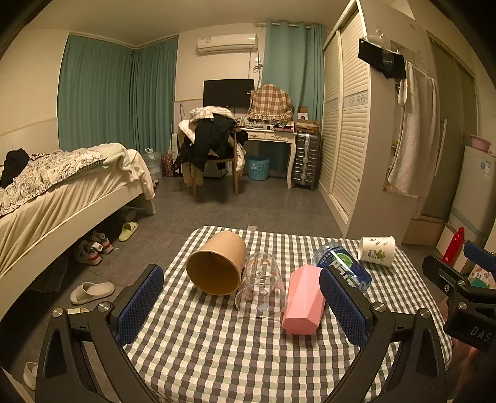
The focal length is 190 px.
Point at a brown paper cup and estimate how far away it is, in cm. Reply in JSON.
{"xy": [217, 263], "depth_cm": 34.8}
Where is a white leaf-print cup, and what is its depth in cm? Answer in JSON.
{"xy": [377, 251], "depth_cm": 33.4}
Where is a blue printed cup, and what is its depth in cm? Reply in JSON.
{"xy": [344, 263], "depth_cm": 27.8}
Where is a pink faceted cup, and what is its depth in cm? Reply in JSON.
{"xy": [304, 301], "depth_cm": 22.8}
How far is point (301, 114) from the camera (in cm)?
228.7
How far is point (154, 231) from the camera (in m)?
1.384
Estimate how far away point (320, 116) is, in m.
2.269
